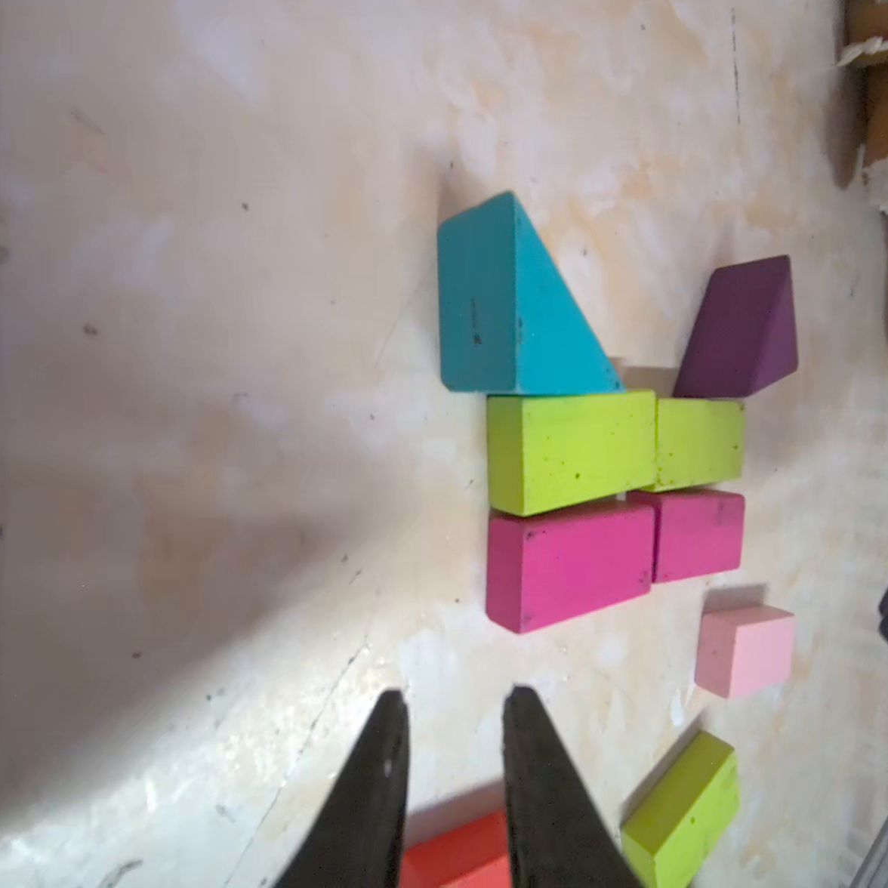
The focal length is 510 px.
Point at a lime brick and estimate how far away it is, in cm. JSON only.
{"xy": [674, 829], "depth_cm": 19.0}
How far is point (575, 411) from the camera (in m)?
0.144
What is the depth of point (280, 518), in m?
0.112
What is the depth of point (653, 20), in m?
0.180
